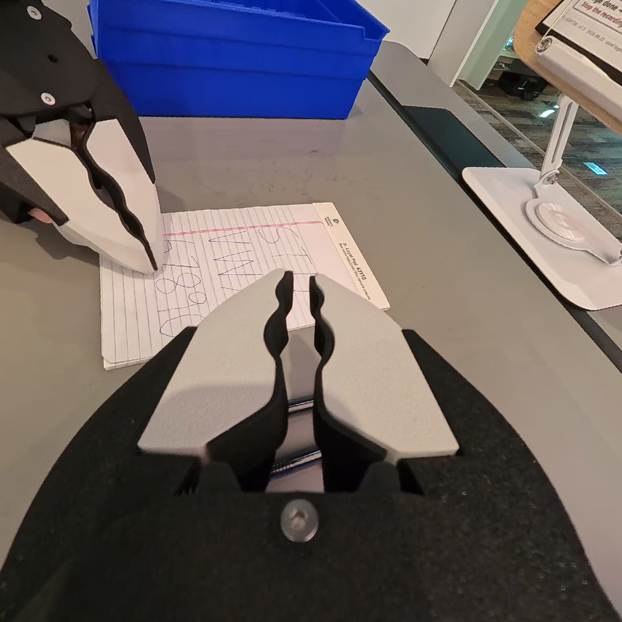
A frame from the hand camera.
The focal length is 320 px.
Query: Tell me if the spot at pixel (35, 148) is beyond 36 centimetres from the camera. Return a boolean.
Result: False
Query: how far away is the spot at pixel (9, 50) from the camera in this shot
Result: 14.5 centimetres.
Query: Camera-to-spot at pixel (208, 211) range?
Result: 27.0 centimetres.
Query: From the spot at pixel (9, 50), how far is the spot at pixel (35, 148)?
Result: 4.5 centimetres.
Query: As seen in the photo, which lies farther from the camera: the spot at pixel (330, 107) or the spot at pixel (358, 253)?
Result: The spot at pixel (330, 107).
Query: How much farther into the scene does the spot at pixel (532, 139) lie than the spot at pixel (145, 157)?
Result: 237.3 centimetres.
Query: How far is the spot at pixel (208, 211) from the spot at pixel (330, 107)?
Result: 24.0 centimetres.
